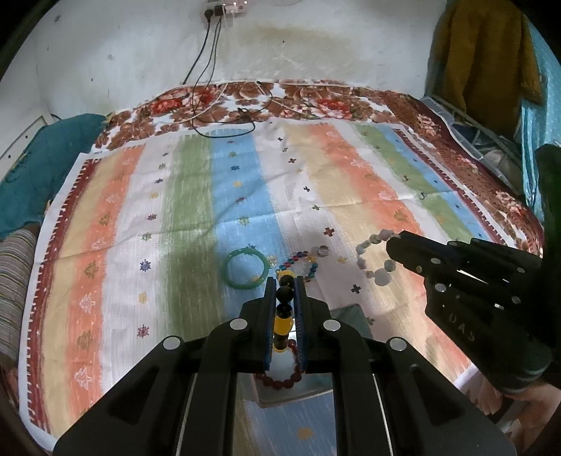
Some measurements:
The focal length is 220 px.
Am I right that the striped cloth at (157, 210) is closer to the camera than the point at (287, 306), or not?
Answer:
No.
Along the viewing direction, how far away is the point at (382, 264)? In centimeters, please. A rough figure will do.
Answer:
Approx. 35 centimeters.
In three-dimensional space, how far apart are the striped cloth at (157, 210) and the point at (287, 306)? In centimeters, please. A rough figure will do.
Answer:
Approx. 39 centimeters.
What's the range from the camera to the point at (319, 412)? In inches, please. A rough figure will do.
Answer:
Approx. 8 inches.
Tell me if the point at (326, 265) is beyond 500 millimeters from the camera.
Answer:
No.
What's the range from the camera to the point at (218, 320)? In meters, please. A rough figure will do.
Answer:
Approx. 0.27 meters.
